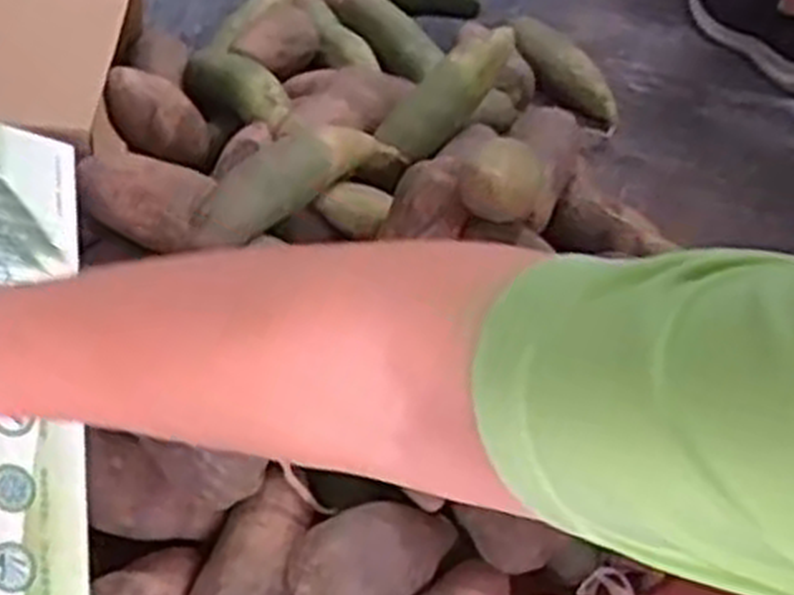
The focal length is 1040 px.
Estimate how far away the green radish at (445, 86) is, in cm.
98.5
